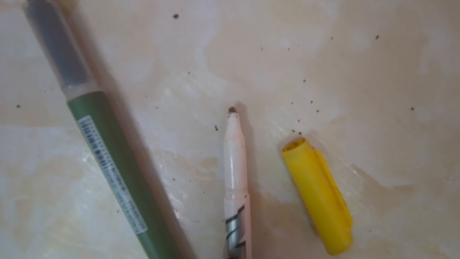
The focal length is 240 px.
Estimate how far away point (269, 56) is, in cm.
8.9
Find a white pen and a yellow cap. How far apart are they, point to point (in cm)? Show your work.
White pen: at (235, 172), depth: about 9.0 cm
Yellow cap: at (317, 193), depth: about 8.7 cm
Difference across the image: about 3.1 cm
Depth difference = 9.0 - 8.7 = 0.3 cm
Distance = sqrt(difference across the image^2 + depth difference^2) = sqrt(3.1^2 + 0.3^2) = 3.1 cm
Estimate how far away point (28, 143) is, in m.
0.093
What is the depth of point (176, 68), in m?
0.090
